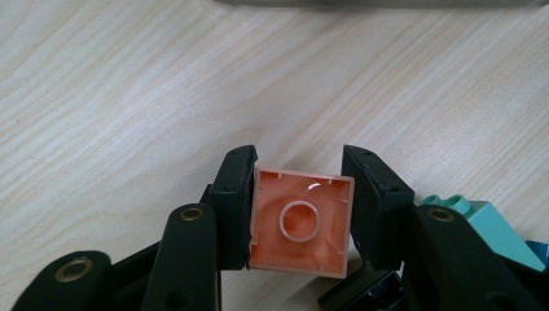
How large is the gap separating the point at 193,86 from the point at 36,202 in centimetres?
9.1

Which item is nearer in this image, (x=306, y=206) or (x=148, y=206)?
(x=306, y=206)

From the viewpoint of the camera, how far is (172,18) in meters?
0.143

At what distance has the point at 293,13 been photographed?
0.144 meters

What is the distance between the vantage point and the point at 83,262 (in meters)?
0.058

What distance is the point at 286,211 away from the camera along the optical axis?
9.0 cm

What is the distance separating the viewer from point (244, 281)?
0.414 feet

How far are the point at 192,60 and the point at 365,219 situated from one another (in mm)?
111

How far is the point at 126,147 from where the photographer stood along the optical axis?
0.134 metres

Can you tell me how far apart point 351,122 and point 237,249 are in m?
0.086

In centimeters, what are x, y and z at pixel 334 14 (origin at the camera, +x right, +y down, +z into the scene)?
(3.1, -7.3, 14.4)

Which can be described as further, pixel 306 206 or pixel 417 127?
pixel 417 127

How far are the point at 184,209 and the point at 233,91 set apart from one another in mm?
79

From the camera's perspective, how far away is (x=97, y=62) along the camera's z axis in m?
0.139

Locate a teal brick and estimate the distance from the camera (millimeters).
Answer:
(495, 227), 100 millimeters

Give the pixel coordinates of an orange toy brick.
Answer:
(301, 224)

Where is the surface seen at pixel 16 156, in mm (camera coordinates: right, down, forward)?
(-123, 0, 133)

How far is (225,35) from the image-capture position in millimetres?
142
